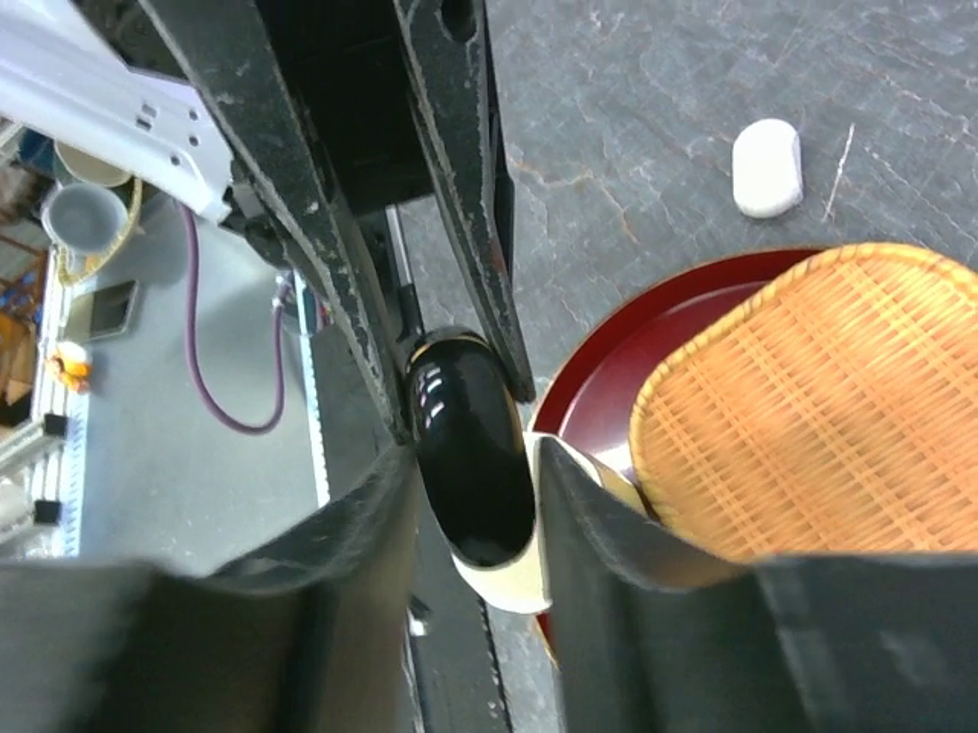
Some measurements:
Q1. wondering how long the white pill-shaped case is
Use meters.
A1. Around 0.063m, longest side.

